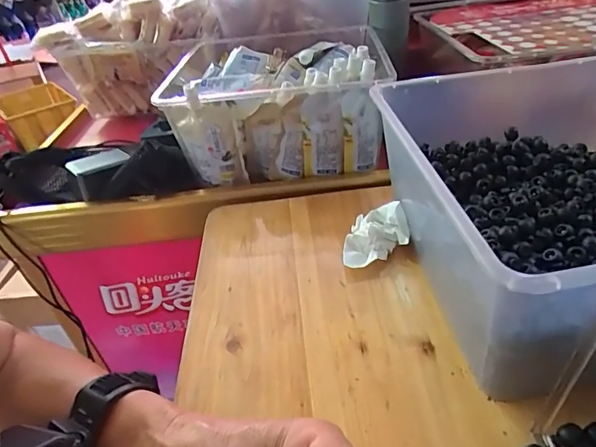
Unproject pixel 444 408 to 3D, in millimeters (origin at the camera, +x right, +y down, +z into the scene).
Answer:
(106, 134, 312)

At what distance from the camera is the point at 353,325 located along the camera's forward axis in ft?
1.248

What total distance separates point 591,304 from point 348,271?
9.01 inches

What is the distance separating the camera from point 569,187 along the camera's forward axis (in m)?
0.397

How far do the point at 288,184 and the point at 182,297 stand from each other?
0.273m

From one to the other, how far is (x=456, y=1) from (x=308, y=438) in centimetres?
79.2

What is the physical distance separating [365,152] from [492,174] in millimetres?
182

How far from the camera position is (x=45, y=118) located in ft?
7.325

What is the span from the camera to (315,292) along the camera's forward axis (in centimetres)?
42.0

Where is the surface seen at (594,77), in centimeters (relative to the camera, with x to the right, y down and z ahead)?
(32.1, -15.8, 45.9)

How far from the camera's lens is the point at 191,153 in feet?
1.930

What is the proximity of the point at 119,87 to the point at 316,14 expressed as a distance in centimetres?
39.3

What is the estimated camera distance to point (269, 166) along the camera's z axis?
61.4 centimetres

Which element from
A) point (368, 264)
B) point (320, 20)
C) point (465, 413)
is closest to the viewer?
point (465, 413)

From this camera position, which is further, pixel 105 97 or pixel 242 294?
pixel 105 97

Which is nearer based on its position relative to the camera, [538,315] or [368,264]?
[538,315]

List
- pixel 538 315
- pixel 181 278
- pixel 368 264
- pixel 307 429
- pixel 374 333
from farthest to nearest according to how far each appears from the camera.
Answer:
1. pixel 181 278
2. pixel 368 264
3. pixel 374 333
4. pixel 538 315
5. pixel 307 429

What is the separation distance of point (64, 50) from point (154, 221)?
41.6 centimetres

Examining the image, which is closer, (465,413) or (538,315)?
(538,315)

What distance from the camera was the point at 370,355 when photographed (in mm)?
355

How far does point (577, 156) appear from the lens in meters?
0.427

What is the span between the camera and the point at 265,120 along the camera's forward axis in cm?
56.3

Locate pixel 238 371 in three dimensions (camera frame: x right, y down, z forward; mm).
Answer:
(-48, 119, 356)
